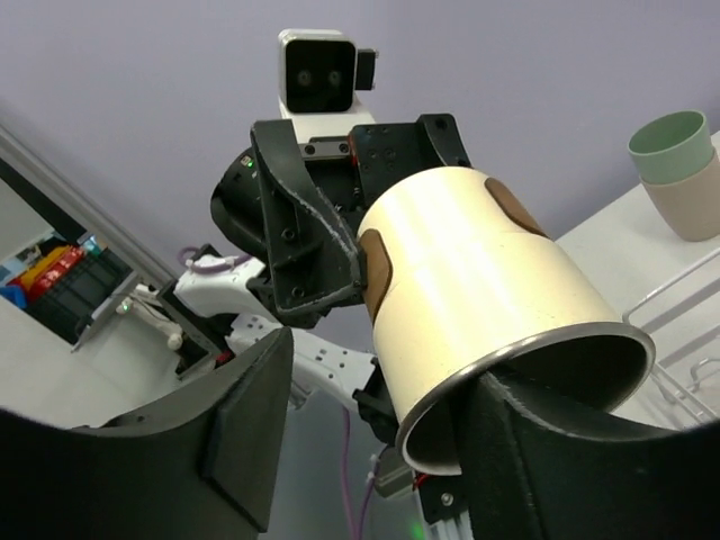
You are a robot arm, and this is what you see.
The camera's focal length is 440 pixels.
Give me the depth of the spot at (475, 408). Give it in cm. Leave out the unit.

10.4

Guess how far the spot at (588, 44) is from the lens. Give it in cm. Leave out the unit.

63.5

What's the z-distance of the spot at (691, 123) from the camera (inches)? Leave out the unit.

19.5

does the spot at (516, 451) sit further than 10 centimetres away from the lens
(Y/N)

N

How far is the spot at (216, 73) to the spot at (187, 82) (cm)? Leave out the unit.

4.3

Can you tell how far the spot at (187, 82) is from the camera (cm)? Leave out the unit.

60.9

